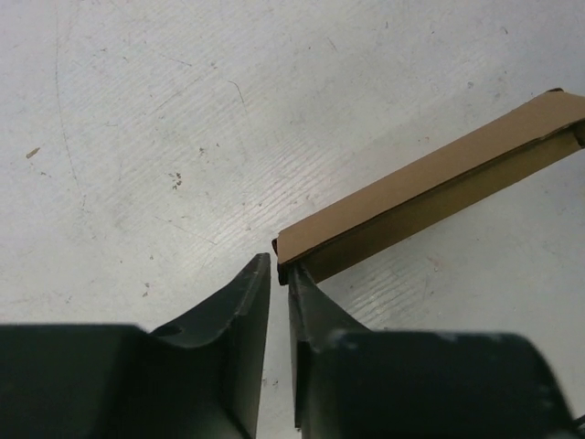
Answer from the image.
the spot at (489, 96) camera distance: 21.9 centimetres
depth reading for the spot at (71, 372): 3.1 centimetres
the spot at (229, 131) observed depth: 23.9 centimetres
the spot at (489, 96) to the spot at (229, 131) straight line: 16.5 centimetres
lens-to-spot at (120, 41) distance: 24.7 centimetres
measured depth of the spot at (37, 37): 25.5 centimetres
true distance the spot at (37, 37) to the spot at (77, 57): 3.5 centimetres
